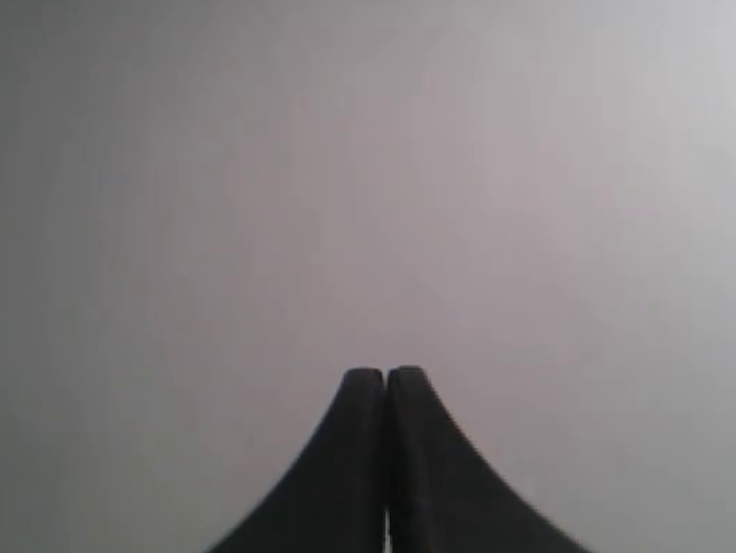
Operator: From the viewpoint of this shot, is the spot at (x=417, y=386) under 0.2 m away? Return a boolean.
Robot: true
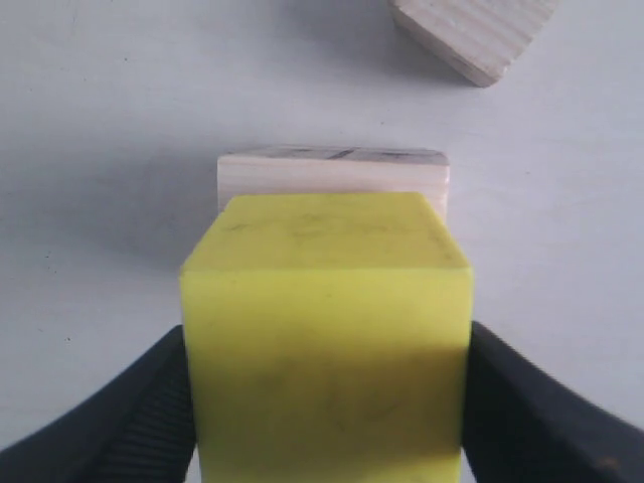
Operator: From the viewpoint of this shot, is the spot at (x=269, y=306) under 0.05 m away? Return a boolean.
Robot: false
